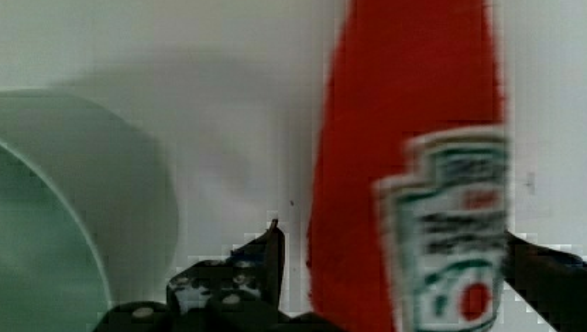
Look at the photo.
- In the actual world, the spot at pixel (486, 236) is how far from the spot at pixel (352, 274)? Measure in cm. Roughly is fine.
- 5 cm
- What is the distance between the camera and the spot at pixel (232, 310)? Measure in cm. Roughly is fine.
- 10 cm
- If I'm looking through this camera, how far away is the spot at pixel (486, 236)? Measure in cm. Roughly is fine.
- 15 cm
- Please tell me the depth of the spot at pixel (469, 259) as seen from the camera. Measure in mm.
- 149 mm
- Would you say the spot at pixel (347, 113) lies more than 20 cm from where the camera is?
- no
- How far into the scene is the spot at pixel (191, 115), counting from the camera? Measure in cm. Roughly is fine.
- 19 cm
